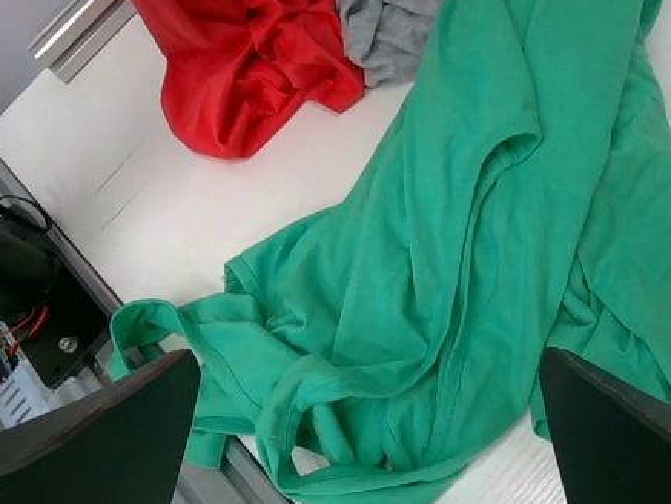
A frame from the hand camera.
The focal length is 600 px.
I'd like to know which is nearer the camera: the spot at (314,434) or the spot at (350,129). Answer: spot at (314,434)
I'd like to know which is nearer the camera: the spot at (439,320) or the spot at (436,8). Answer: spot at (439,320)
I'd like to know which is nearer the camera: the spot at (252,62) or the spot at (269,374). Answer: spot at (269,374)
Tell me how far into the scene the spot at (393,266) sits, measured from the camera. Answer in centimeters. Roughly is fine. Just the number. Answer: 35
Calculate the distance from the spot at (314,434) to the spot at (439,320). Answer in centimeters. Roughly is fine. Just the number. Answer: 10
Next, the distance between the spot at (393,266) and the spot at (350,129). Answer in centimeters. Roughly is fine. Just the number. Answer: 15
